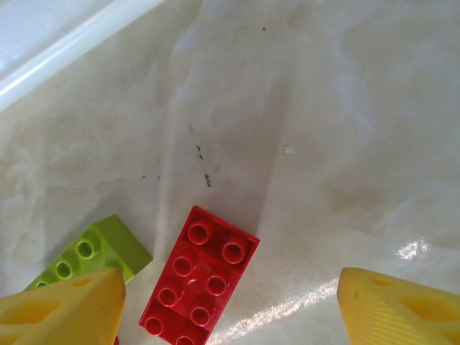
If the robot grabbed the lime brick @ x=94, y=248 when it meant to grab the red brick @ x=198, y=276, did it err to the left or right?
left
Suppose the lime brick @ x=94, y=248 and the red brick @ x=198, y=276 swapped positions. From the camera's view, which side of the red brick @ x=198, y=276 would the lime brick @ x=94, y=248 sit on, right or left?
right
